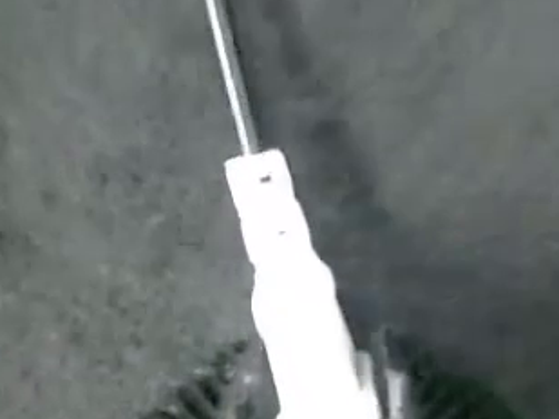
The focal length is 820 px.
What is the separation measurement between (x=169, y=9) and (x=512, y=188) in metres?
0.06

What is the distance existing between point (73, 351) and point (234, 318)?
0.092ft

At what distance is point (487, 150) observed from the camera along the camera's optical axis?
0.391ft

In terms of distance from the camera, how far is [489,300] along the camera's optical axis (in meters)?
0.13

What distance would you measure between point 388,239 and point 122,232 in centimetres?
4.1

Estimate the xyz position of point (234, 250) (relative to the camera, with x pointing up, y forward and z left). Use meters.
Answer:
(-0.006, 0.130, 0.007)

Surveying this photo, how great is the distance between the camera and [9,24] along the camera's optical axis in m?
0.12

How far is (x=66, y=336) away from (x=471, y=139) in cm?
7.3

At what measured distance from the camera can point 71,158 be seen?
12.8 centimetres

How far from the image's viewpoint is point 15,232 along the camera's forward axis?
0.437ft

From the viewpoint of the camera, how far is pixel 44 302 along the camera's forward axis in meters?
0.14

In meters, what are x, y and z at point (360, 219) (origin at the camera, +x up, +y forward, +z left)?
(-0.002, 0.125, -0.012)

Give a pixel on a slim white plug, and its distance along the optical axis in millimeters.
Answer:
(297,316), 111 millimeters

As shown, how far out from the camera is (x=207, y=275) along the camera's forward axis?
132 millimetres

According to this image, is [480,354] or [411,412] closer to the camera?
[411,412]

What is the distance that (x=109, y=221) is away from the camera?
13.1 cm
